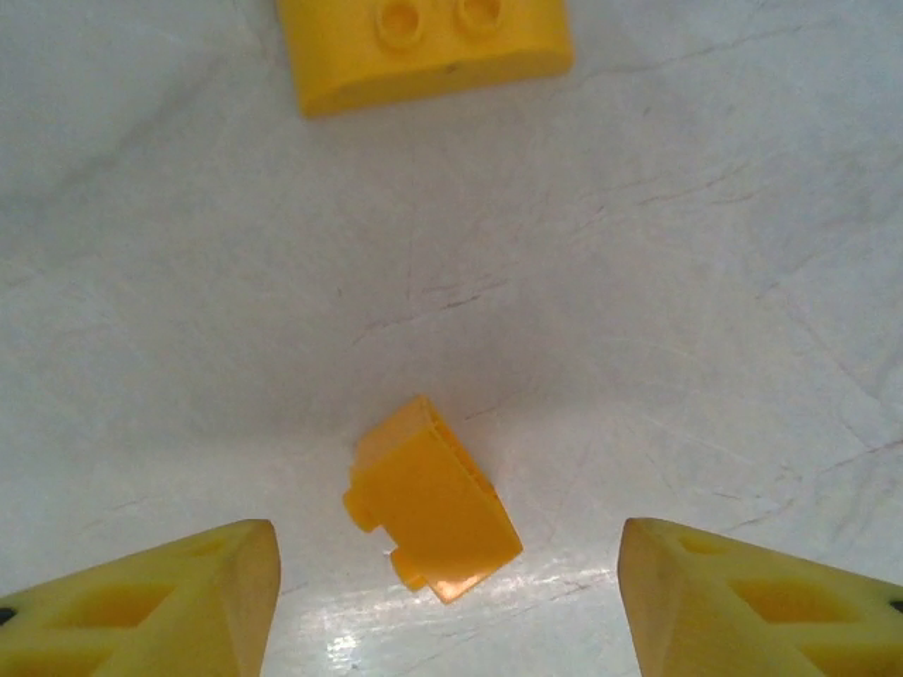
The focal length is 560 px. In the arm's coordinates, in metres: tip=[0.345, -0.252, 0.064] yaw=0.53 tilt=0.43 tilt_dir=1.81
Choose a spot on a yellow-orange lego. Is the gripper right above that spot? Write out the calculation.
Yellow-orange lego: pixel (359, 52)
Spot straight below the gripper: (439, 522)
Gap right in the picture ≈ -0.014 m
Gap up in the picture ≈ 0.091 m
Picture right, in the arm's axes = (cos(yaw), sin(yaw)) = (cos(0.53), sin(0.53)) = (0.863, 0.506)
Picture up, in the arm's axes = (-sin(yaw), cos(yaw)) = (-0.506, 0.863)
Move = gap right × picture right + gap up × picture up = -0.014 × (0.863, 0.506) + 0.091 × (-0.506, 0.863) = (-0.058, 0.071) m
Goal = tip + move = (0.345, -0.252) + (-0.058, 0.071) = (0.287, -0.181) m
Distance to move = √((-0.058)² + 0.071²) = 0.092 m
Lined up (within 0.02 m)? 0.092 ≥ 0.02, so no
